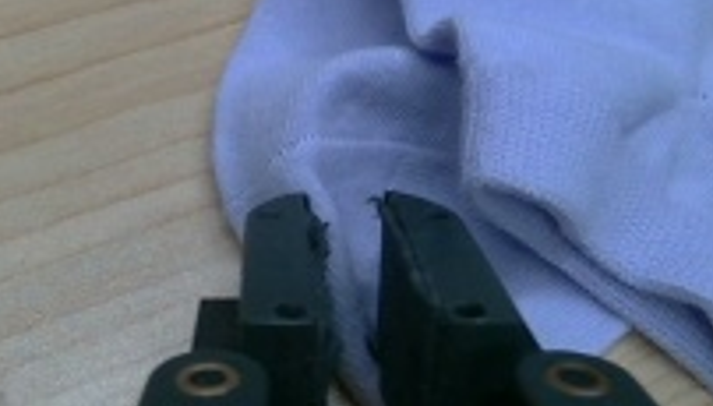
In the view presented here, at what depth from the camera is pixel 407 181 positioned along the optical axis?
0.105 meters

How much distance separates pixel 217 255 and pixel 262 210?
1.18 inches

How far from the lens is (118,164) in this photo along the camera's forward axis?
0.394 ft

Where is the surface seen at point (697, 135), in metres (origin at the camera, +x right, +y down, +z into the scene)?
(0.052, -0.010, 0.126)

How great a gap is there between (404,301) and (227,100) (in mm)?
56

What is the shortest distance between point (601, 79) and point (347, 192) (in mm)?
42

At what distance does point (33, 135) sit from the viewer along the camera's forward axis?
119mm

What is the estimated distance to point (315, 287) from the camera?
0.257ft

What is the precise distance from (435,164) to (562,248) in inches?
0.97

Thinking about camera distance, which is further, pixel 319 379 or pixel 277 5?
pixel 277 5

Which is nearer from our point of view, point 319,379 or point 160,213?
point 319,379

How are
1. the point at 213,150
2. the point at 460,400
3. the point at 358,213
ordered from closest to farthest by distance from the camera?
the point at 460,400
the point at 358,213
the point at 213,150

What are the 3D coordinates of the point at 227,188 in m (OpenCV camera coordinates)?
(-0.020, -0.002, 0.118)

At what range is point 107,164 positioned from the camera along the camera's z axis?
0.120 meters

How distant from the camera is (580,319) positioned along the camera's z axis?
0.382 ft

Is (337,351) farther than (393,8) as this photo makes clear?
No

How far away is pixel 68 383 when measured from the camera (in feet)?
0.338

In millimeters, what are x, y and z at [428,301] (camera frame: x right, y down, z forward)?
(7, 10, 77)

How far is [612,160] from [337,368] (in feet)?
0.168

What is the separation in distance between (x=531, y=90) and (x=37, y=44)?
0.082m

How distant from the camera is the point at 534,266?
0.115 m

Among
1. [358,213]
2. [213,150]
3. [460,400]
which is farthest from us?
[213,150]

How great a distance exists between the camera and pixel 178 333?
109mm
